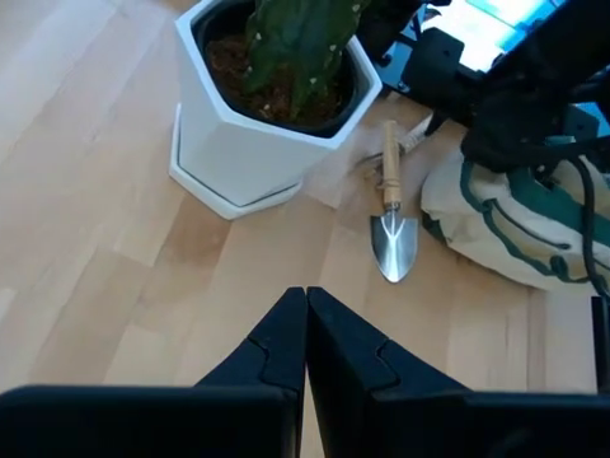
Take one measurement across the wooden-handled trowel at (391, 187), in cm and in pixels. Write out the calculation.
Physical size ≈ 17.2 cm
Opposite edges: (387, 121), (397, 281)
Size in pixels = √((397 - 387)² + (281 - 121)²) = 160 px
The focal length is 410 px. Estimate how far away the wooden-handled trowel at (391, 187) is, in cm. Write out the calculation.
Distance = focal length × physical size / size in pixels = 410 × 17.2 / 160 = 44.1 cm
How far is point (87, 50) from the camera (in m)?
0.387
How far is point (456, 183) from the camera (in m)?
0.383
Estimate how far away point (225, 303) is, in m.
0.342
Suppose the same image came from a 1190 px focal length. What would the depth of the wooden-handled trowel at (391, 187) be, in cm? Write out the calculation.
Distance = focal length × physical size / size in pixels = 1190 × 17.2 / 160 = 127.9 cm
